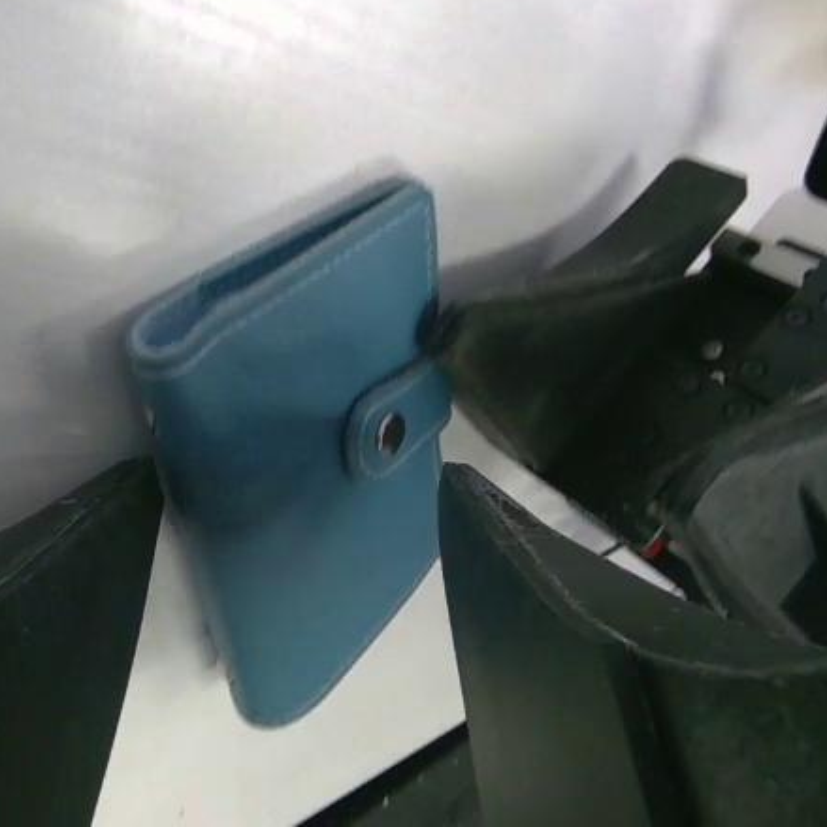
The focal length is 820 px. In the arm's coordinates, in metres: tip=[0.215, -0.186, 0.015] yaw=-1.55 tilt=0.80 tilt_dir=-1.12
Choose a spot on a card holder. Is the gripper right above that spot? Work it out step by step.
Card holder: at (292, 389)
Going straight down, the gripper lands at: (288, 472)
Error right in the image ≈ 0.003 m
Error up in the image ≈ 0.017 m
Image right, in the arm's axes = (cos(yaw), sin(yaw)) = (cos(-1.55), sin(-1.55)) = (0.021, -1.000)
Image up, in the arm's axes = (-sin(yaw), cos(yaw)) = (1.000, 0.021)
Move = error right × image right + error up × image up = 0.003 × (0.021, -1.000) + 0.017 × (1.000, 0.021) = (0.017, -0.003) m
New position = tip + move = (0.215, -0.186) + (0.017, -0.003) = (0.232, -0.189) m
Length of the move = √(0.017² + (-0.003)²) = 0.017 m
Lined up (within 0.02 m)? 0.017 < 0.02, so yes
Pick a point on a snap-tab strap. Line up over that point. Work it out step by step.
Snap-tab strap: at (404, 407)
Going straight down, the gripper lands at: (288, 472)
Error right in the image ≈ 0.030 m
Error up in the image ≈ 0.001 m
Image right, in the arm's axes = (cos(yaw), sin(yaw)) = (cos(-1.55), sin(-1.55)) = (0.021, -1.000)
Image up, in the arm's axes = (-sin(yaw), cos(yaw)) = (1.000, 0.021)
Move = error right × image right + error up × image up = 0.030 × (0.021, -1.000) + 0.001 × (1.000, 0.021) = (0.002, -0.030) m
New position = tip + move = (0.215, -0.186) + (0.002, -0.030) = (0.217, -0.216) m
Length of the move = √(0.002² + (-0.030)²) = 0.030 m
Lined up to begin with (within 0.02 m)? 0.030 ≥ 0.02, so no
